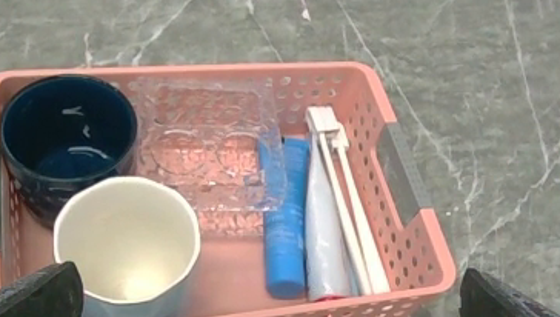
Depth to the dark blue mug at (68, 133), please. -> 491 mm
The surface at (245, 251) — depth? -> 516 mm
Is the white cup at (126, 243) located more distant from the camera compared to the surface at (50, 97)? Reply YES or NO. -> NO
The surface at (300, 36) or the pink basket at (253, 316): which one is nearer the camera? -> The pink basket at (253, 316)
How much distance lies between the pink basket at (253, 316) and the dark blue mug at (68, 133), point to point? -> 203 mm
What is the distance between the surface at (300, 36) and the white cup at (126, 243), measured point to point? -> 350 mm
